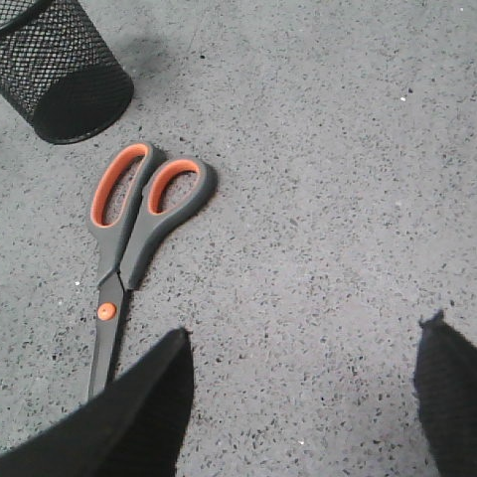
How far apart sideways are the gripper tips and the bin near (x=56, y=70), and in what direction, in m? The arm's lateral step to align the jaws with the bin near (x=56, y=70) is 0.167m to the left.
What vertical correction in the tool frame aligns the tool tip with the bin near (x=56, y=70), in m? For the arm to point straight at the bin near (x=56, y=70), its up/down shift in the end effector's frame is 0.054m up.
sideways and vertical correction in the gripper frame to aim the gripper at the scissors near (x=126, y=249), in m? To center the scissors near (x=126, y=249) on the tool axis, the gripper moves 0.106m to the left and 0.043m down.
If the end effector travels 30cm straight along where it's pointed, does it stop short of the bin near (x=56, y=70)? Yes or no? No.
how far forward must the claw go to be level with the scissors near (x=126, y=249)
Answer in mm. Depth-wise, along the approach, the scissors near (x=126, y=249) lies in front of the fingers by 171mm.
